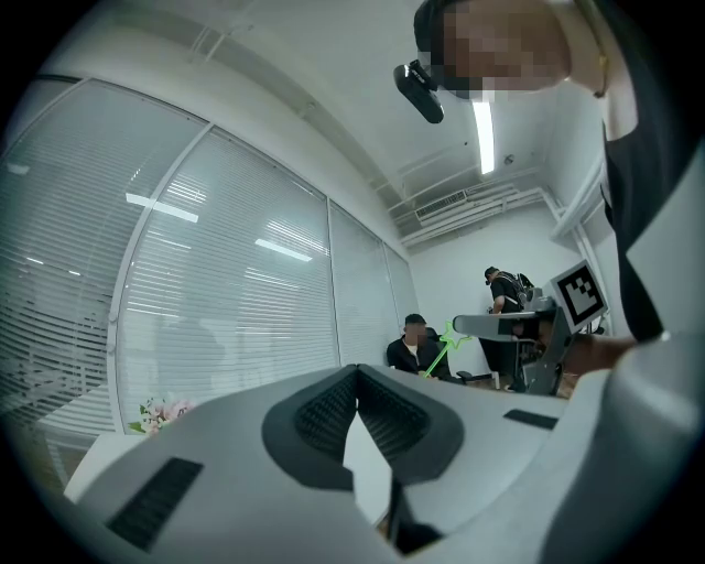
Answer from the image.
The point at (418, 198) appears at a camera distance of 2710mm.
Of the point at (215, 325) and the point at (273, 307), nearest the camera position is the point at (215, 325).
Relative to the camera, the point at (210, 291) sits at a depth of 551mm.
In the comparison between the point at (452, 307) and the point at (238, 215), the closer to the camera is the point at (238, 215).
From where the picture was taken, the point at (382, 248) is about 2165mm away.
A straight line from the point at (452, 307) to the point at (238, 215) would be 2949mm long.
